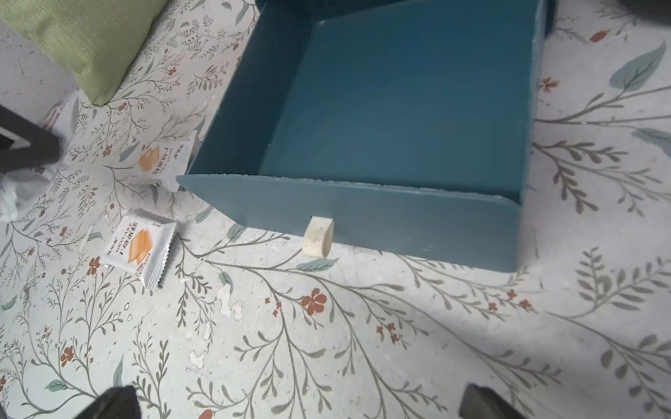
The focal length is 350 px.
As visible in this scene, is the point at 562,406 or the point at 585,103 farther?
the point at 585,103

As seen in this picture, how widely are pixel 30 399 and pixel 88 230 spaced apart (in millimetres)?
154

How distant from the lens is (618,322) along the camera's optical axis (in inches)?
6.13

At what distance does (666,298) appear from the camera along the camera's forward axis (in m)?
0.154

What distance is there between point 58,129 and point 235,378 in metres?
0.188

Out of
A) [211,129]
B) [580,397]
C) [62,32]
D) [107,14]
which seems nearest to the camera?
[580,397]

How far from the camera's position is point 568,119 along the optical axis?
20.3cm

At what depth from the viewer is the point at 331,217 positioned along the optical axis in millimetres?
186

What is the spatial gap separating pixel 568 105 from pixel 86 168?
0.499m

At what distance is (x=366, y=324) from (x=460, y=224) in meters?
0.078

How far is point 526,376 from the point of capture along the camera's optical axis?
0.519ft

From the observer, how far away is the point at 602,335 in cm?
15.6

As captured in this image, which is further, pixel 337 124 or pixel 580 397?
pixel 337 124

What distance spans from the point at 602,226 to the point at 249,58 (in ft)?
0.762

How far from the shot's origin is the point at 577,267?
170 millimetres

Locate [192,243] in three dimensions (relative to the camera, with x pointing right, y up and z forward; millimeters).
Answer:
(-119, -26, 277)

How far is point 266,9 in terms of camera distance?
26.6cm

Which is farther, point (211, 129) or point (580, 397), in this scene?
point (211, 129)

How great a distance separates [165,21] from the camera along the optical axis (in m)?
0.534

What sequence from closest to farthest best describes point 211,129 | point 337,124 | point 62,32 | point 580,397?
point 580,397 < point 211,129 < point 337,124 < point 62,32

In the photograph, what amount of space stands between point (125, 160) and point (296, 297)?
0.302 metres

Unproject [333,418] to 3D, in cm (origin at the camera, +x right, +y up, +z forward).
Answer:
(-0.2, -9.9, 17.8)

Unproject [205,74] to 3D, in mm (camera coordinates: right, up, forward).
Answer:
(-155, 149, 398)
